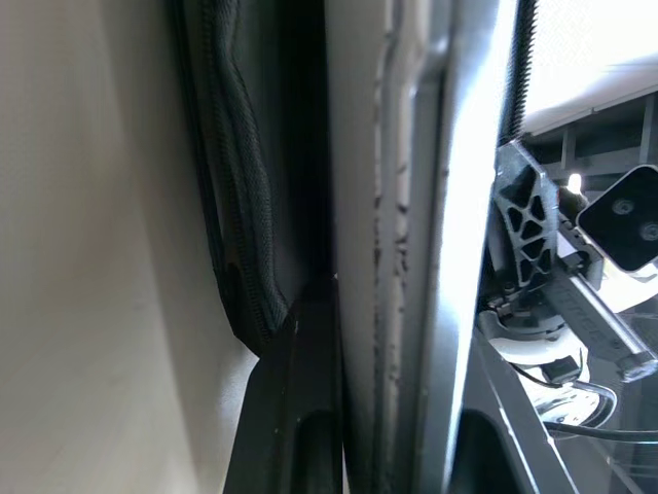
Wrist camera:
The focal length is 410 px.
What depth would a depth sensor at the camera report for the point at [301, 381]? It's roughly 62 millimeters from the lens.
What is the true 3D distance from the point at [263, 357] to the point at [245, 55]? Roughly 54 millimeters in a straight line.
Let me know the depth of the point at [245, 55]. About 75 millimeters from the camera.
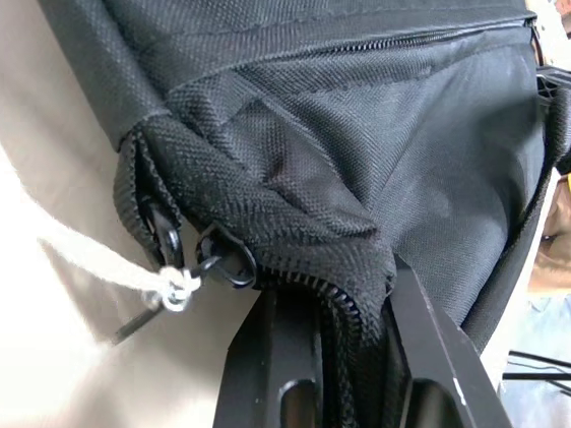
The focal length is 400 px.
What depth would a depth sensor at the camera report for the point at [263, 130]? It's roughly 83 millimeters from the lens.
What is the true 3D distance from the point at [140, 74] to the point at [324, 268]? Roughly 49 millimeters in a straight line.
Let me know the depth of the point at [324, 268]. About 63 millimeters from the camera.
